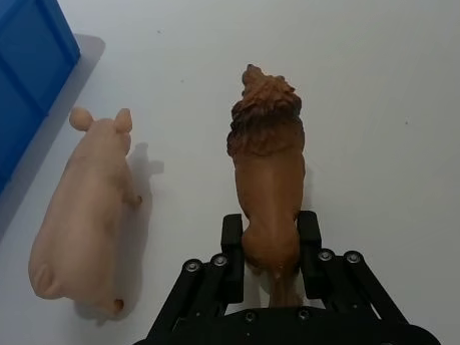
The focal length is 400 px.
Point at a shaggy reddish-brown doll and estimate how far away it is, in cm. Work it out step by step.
Position in the image: (267, 159)
Edges: (236, 186), (303, 184)
Span in the image = sqrt((303 - 236)^2 + (186 - 184)^2) = 67 px
Real span: about 2.9 cm
Depth = focal length * real span / span in the image = 400 * 2.9 / 67 = 17.3 cm
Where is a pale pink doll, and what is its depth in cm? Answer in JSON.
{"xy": [84, 209], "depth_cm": 16.3}
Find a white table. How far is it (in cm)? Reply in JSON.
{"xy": [440, 35], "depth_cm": 29.4}
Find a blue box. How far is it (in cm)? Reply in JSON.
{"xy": [1, 73], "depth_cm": 21.0}
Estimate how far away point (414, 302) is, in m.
0.183
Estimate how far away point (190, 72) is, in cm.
27.9
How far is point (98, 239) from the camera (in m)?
0.162
